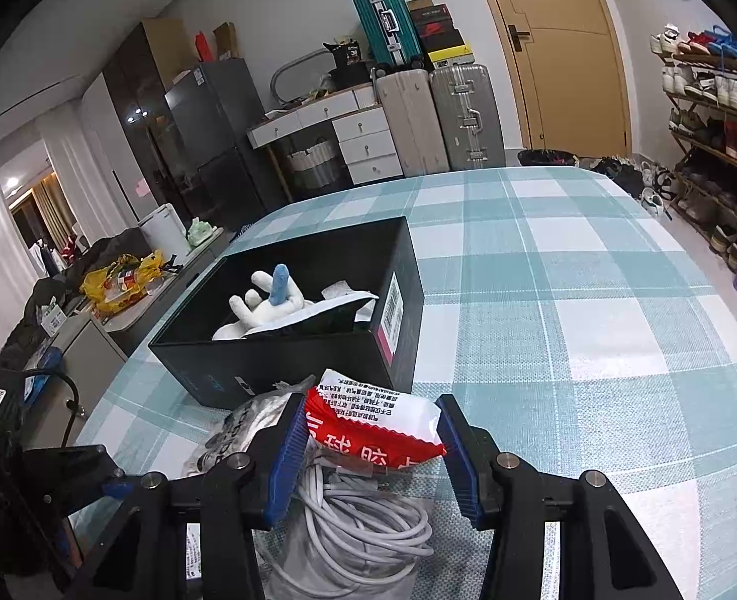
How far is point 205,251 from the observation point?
3.333 ft

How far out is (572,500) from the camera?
0.06 metres

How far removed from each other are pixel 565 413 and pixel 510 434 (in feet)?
0.11

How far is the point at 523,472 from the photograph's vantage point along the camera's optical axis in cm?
6.4

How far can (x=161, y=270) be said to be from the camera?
855 millimetres

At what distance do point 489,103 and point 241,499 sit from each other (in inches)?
74.38

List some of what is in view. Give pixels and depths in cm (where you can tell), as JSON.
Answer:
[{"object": "checked table", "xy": [583, 330], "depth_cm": 17.5}, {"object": "shoe rack", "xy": [709, 129]}, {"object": "black box", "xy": [287, 360], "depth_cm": 14.8}]

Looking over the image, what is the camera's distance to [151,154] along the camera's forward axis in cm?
215.3

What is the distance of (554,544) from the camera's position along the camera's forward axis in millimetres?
85

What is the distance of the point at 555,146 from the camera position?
1779 millimetres

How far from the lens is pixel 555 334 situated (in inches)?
7.11

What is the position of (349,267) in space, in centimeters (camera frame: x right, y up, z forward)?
(-1.5, 2.6, 24.3)

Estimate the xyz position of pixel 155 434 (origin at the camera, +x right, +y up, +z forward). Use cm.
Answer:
(-19.4, -11.6, 21.0)

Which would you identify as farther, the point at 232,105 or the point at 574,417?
the point at 232,105

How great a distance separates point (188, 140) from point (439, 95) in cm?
189.6

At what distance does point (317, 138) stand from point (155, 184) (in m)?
1.75

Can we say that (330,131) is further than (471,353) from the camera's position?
Yes

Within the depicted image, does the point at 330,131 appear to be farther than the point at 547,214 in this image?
Yes
